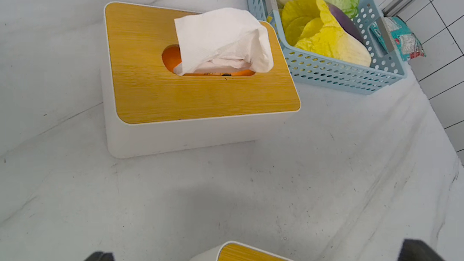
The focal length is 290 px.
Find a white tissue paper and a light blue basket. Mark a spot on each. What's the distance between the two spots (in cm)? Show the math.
White tissue paper: at (221, 37), depth ≈ 26.7 cm
Light blue basket: at (318, 70), depth ≈ 47.8 cm
Gap in the image plane ≈ 14.7 cm
Depth gap = 47.8 - 26.7 = 21.1 cm
Straight-line distance = √(gap in the image plane² + depth gap²) = √(14.7² + 21.1²) = 25.7 cm
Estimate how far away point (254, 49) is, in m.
0.31
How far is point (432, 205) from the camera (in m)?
0.54
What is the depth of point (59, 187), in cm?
27.9
